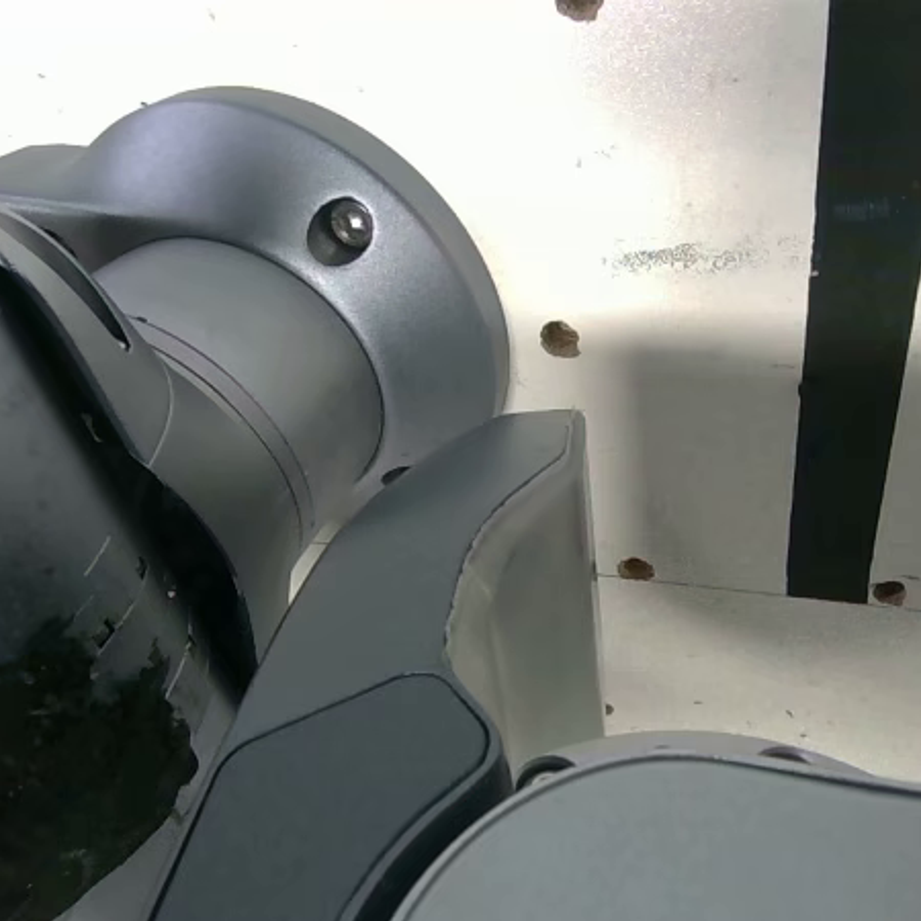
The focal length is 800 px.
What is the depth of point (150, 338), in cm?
12.7
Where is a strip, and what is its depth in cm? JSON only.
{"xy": [893, 50], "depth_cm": 12.7}
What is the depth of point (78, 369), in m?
0.10
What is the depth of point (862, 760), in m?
0.25
